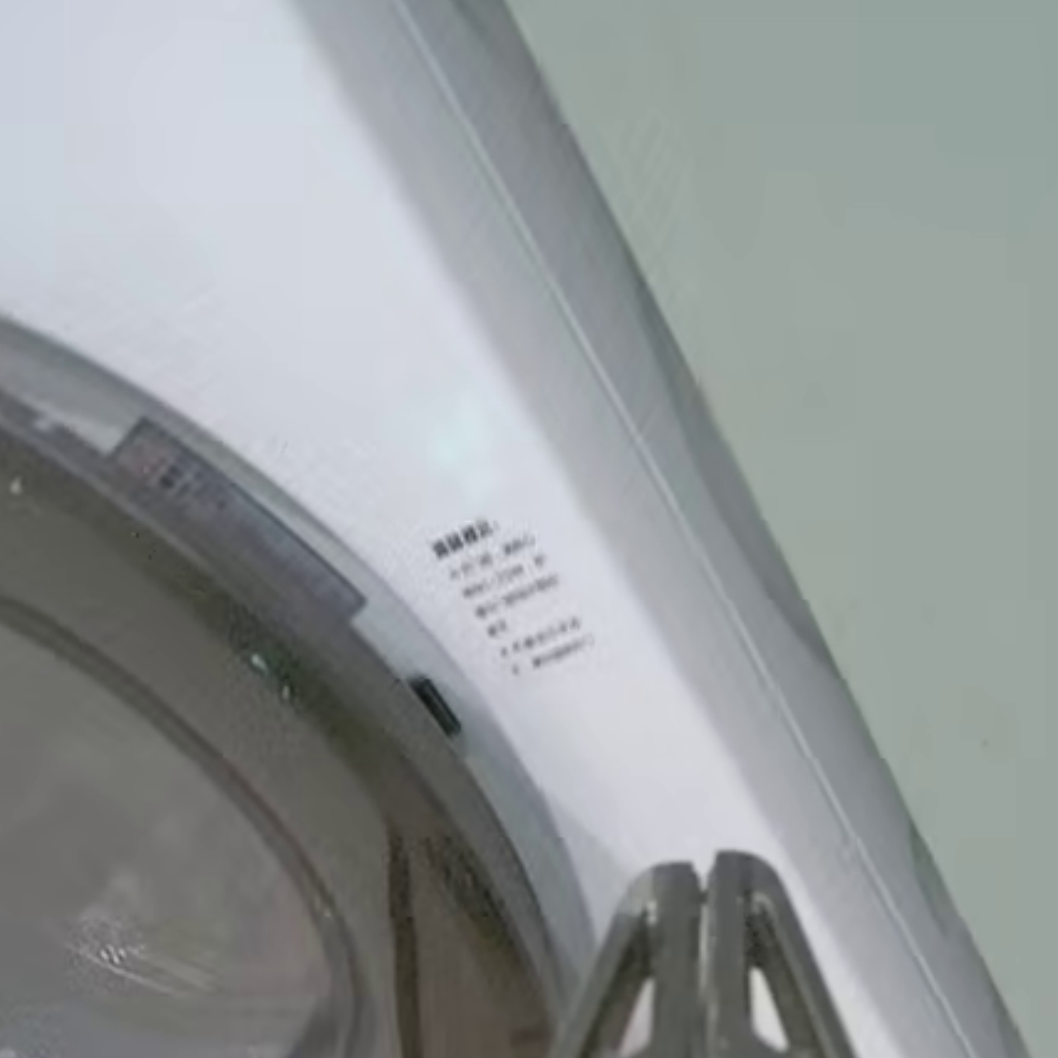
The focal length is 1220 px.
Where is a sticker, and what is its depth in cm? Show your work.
Pixel: (506, 578)
Edges: (468, 521), (558, 664)
Apparent size = √((558 - 468)² + (664 - 521)²) = 169 px
Physical size ≈ 4.7 cm
Distance = focal length · physical size / apparent size = 1220 · 4.7 / 169 = 33.9 cm
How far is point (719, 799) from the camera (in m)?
0.362
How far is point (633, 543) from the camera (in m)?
0.326
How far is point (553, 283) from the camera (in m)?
0.301
